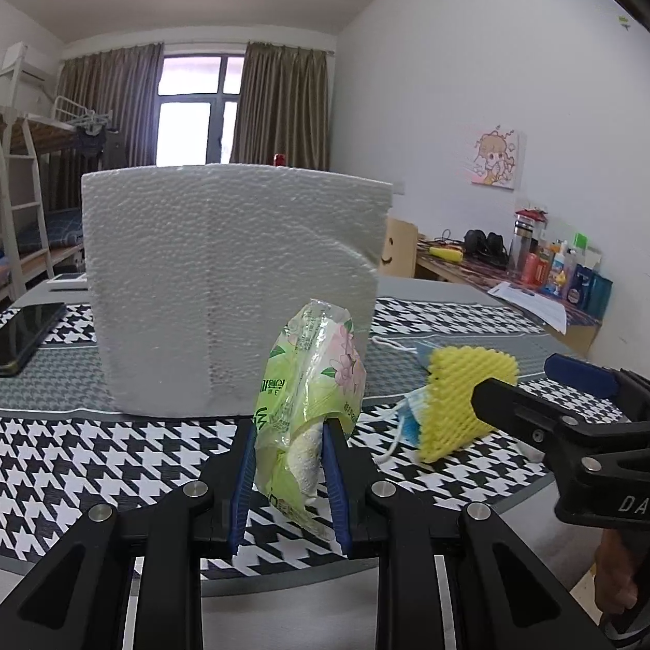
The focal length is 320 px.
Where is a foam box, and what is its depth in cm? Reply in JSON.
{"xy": [234, 291], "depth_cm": 17.6}
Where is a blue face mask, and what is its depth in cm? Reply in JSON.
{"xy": [410, 426], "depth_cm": 21.8}
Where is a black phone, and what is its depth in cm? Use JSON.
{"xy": [19, 338], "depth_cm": 26.5}
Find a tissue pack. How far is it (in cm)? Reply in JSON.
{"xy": [312, 395], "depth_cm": 12.0}
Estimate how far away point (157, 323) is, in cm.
17.6
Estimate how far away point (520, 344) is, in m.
0.399
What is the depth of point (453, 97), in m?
1.221
